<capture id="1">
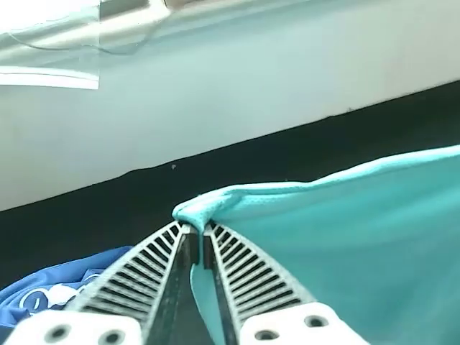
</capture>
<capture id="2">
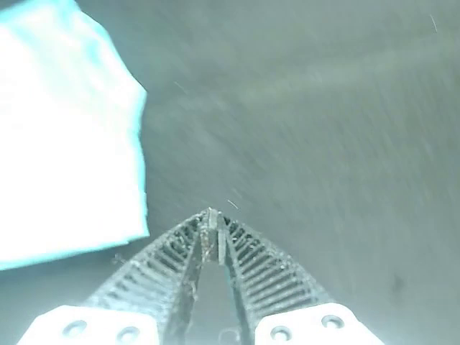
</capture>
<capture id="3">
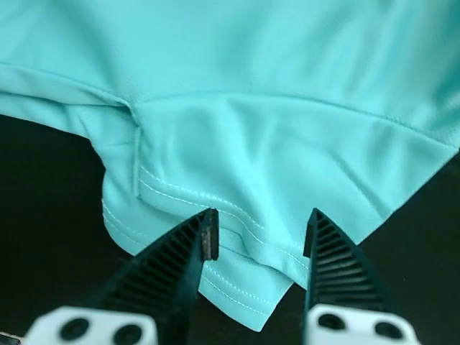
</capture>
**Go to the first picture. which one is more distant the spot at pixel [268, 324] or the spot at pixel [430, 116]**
the spot at pixel [430, 116]

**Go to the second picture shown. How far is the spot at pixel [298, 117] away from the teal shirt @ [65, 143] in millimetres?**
158 millimeters

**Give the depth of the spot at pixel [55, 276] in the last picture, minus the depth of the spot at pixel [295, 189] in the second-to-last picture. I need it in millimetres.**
-56 millimeters

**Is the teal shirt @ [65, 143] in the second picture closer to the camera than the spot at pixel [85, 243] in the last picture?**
no

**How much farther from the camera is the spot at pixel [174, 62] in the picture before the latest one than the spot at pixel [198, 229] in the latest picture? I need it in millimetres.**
109 millimeters

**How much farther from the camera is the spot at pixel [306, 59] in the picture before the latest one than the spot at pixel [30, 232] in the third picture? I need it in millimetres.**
63 millimeters

